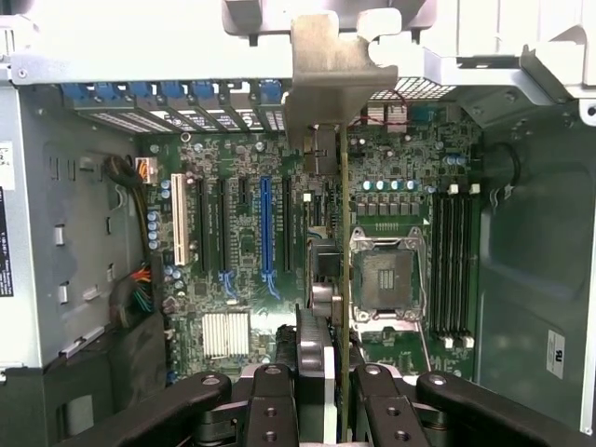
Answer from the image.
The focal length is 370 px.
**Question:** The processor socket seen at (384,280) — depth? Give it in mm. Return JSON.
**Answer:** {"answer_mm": 358}

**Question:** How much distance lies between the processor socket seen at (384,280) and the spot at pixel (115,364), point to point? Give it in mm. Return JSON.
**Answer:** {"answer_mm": 240}

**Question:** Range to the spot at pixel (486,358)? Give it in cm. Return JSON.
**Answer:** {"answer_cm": 34.6}

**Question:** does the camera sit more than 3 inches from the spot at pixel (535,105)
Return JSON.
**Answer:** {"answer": true}

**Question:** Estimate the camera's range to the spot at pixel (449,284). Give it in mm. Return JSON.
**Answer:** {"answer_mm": 358}

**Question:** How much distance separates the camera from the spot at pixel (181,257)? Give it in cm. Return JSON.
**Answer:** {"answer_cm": 34.6}

